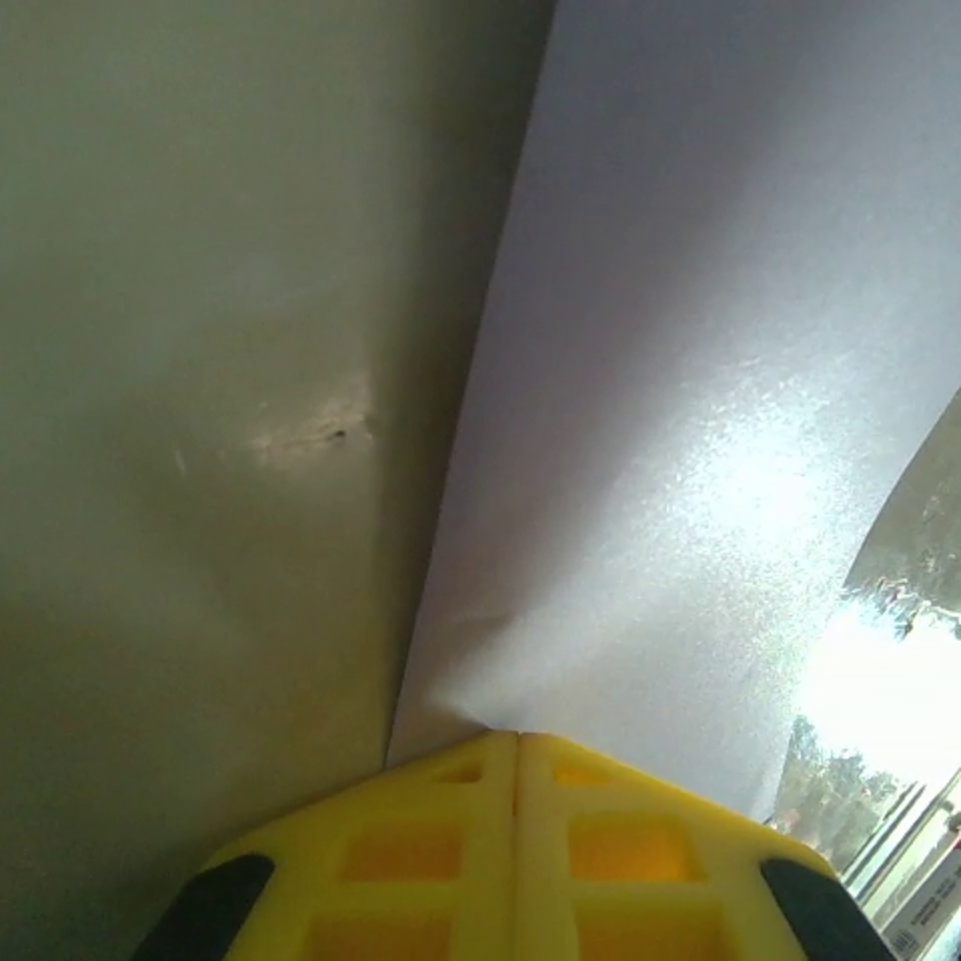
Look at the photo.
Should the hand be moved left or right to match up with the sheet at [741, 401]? Right
